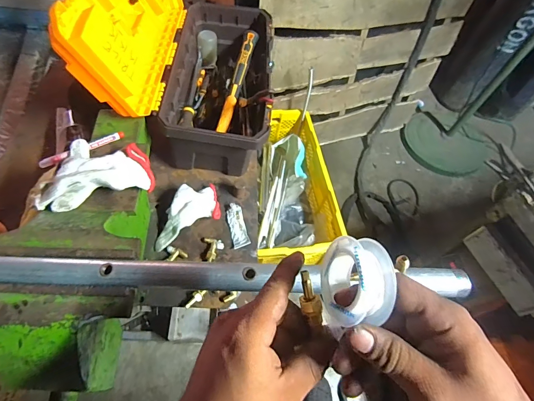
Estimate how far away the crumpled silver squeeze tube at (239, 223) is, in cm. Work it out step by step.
Edge pixels: (231, 202), (242, 248)
Real size parallel to the image plane ≈ 9.6 cm
Apparent size = √((242 − 231)² + (248 − 202)²) = 47 px
Focal length ≈ 330 px
Distance = focal length × real size / apparent size = 330 × 9.6 / 47 = 67.4 cm
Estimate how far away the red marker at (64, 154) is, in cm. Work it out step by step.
Edge pixels: (39, 166), (123, 133)
Real size parallel to the image plane ≈ 14.8 cm
Apparent size = √((123 − 39)² + (166 − 133)²) = 90 px
Distance = focal length × real size / apparent size = 330 × 14.8 / 90 = 54.3 cm
